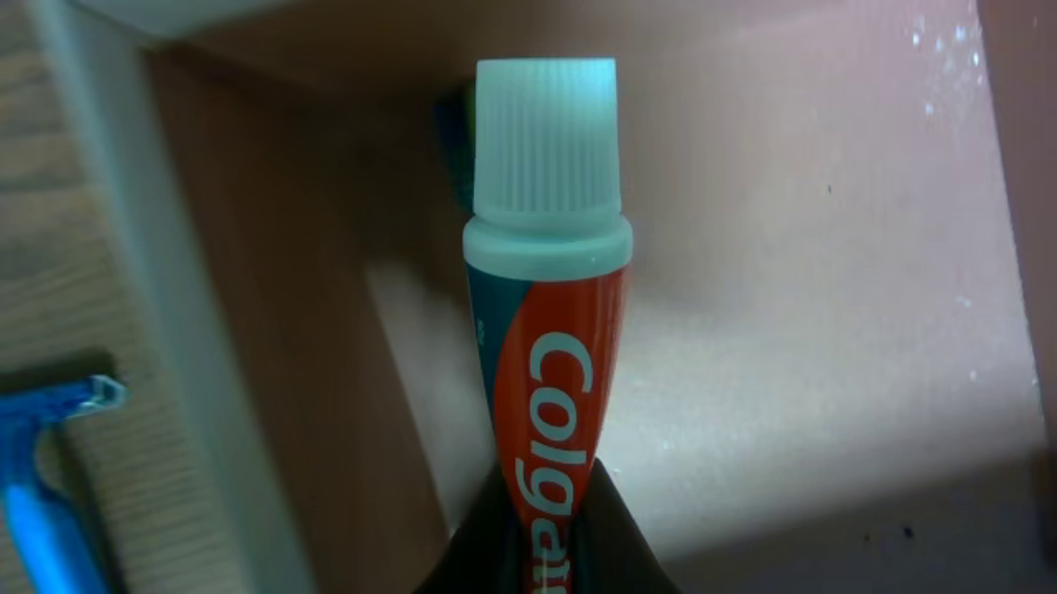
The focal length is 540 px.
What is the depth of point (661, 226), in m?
0.151
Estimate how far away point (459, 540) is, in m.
0.070
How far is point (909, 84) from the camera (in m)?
0.152
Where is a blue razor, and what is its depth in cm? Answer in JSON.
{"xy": [60, 560], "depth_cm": 14.0}
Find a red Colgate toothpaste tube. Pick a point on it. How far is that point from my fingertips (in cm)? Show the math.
Where the fingertips would meet: pixel (528, 487), depth ~ 9.5 cm
Red Colgate toothpaste tube: pixel (549, 230), depth ~ 6.2 cm
Forward = object depth - fingertip depth = 6.2 - 9.5 = -3.3 cm
Right of the fingertips ~ 0.3 cm
Down from the fingertips ~ -4.1 cm
Straight-line distance = sqrt(forward**2 + right**2 + down**2) = sqrt((-3.3)**2 + 0.3**2 + (-4.1)**2) = 5.3 cm
